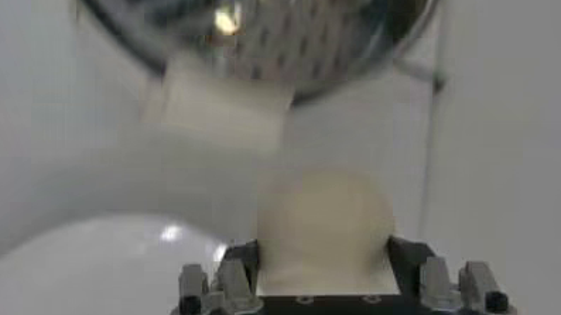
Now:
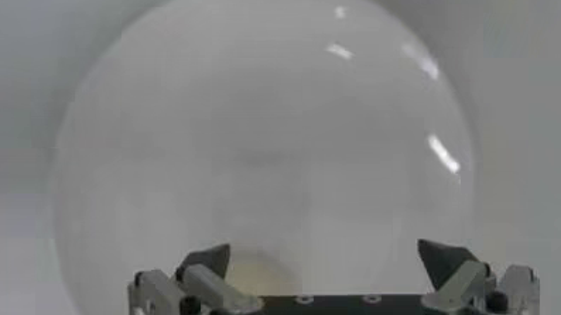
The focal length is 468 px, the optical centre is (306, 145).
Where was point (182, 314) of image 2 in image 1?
on the gripper
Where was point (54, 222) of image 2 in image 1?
out of view
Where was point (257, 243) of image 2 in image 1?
out of view
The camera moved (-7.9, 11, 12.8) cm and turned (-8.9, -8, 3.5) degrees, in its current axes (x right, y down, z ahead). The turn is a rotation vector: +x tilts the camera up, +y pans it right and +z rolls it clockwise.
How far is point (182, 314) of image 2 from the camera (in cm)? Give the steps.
Match in image 1: it moves with the camera, so can't triangulate
Estimated depth ≈ 14.8 cm
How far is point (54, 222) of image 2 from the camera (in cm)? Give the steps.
Match in image 1: out of view, so can't triangulate
Estimated depth ≈ 29.5 cm
